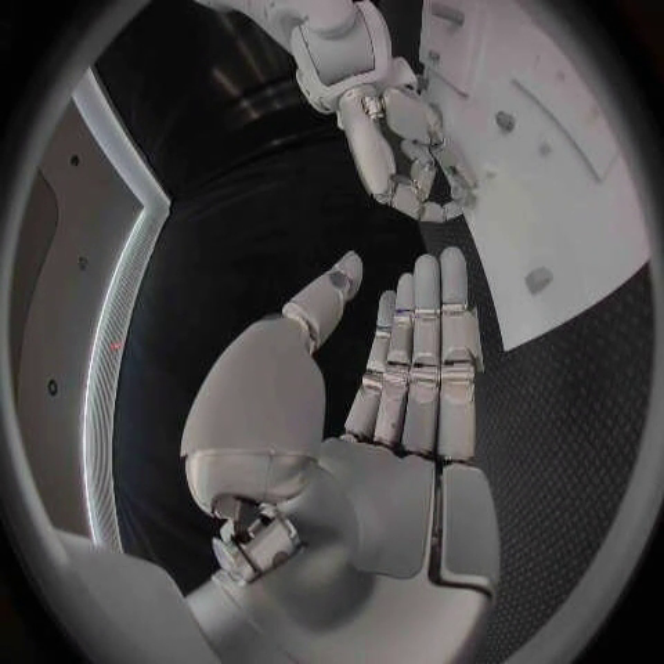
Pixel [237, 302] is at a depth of 77.4cm.
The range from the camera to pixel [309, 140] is 109.2cm.
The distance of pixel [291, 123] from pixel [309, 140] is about 18.2cm.
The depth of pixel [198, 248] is 95.5cm.
